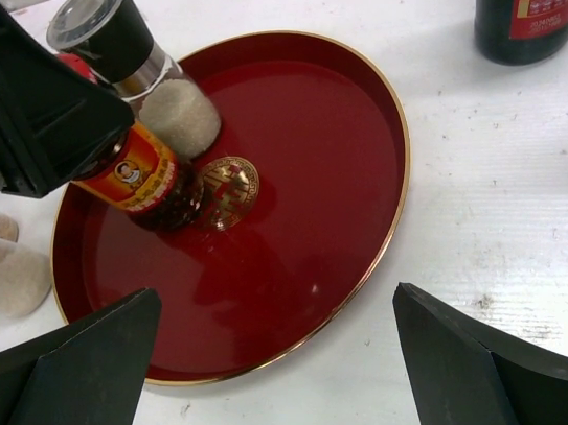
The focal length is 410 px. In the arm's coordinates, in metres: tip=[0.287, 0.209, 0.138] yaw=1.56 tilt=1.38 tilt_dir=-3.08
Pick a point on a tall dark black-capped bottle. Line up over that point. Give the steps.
Tall dark black-capped bottle: at (525, 24)
Spot straight below the gripper: (354, 360)
Gap right in the image ≈ 0.137 m
Gap up in the image ≈ 0.187 m
Image right, in the arm's axes = (cos(yaw), sin(yaw)) = (cos(1.56), sin(1.56)) = (0.011, 1.000)
Image up, in the arm's axes = (-sin(yaw), cos(yaw)) = (-1.000, 0.011)
Move = gap right × image right + gap up × image up = 0.137 × (0.011, 1.000) + 0.187 × (-1.000, 0.011) = (-0.185, 0.139) m
New position = tip + move = (0.287, 0.209) + (-0.185, 0.139) = (0.102, 0.348) m
Length of the move = √((-0.185)² + 0.139²) = 0.231 m
Lined up before the move (within 0.02 m)? 0.231 ≥ 0.02, so no
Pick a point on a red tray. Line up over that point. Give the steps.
Red tray: at (314, 117)
Spot straight below the gripper: (354, 360)
Gap right in the image ≈ -0.013 m
Gap up in the image ≈ 0.190 m
Image right, in the arm's axes = (cos(yaw), sin(yaw)) = (cos(1.56), sin(1.56)) = (0.011, 1.000)
Image up, in the arm's axes = (-sin(yaw), cos(yaw)) = (-1.000, 0.011)
Move = gap right × image right + gap up × image up = -0.013 × (0.011, 1.000) + 0.190 × (-1.000, 0.011) = (-0.190, -0.011) m
New position = tip + move = (0.287, 0.209) + (-0.190, -0.011) = (0.097, 0.198) m
Length of the move = √((-0.190)² + (-0.011)²) = 0.190 m
Lined up before the move (within 0.02 m)? 0.190 ≥ 0.02, so no
